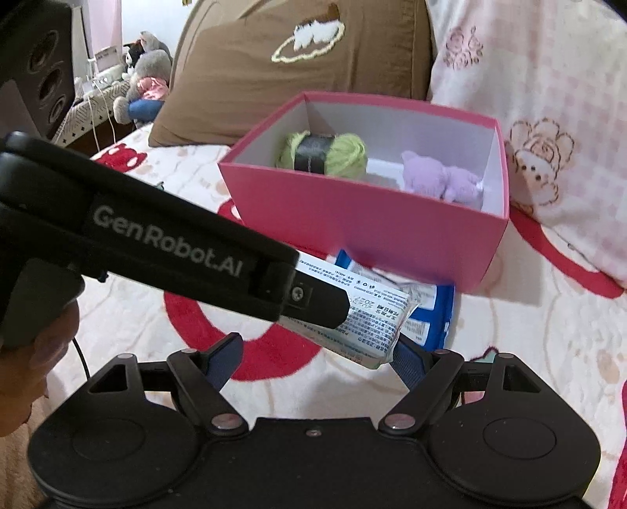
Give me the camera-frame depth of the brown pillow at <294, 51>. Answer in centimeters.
38.8 centimeters or so.
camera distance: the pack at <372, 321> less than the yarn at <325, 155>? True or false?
True.
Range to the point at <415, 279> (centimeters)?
Somewhere near 27.7 centimeters.
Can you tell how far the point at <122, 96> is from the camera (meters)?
0.864 meters or so.
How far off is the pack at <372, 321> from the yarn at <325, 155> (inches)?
It's about 10.1 inches.
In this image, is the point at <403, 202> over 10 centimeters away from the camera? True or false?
True.
